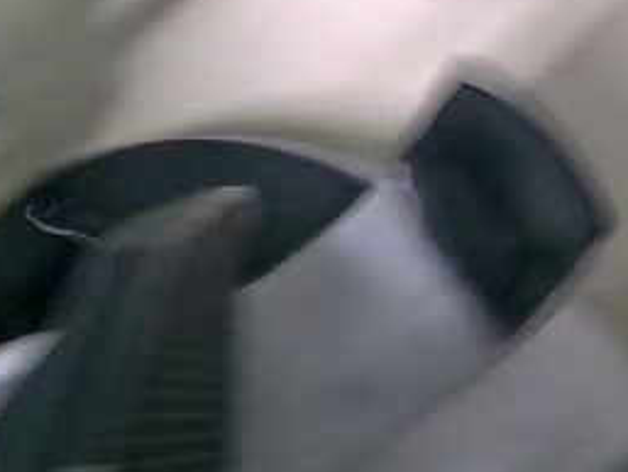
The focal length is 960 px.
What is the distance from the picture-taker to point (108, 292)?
0.082m

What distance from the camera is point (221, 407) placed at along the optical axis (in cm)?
9.0

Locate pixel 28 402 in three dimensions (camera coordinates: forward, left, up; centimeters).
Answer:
(7.3, 2.1, -1.2)

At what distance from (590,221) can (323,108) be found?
0.067m

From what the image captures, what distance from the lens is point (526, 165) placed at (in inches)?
4.03

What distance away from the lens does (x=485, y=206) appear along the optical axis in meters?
0.102

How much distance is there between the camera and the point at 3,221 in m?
0.159

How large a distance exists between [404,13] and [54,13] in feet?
0.256

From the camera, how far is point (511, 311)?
0.099 m

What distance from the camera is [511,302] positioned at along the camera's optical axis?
99 millimetres

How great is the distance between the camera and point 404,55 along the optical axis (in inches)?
5.95

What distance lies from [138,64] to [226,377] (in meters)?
0.100

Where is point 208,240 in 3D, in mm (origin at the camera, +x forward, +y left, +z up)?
(93, 10, 0)

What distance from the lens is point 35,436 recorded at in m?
0.069

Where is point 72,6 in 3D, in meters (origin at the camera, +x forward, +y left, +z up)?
(0.192, 0.048, 0.046)
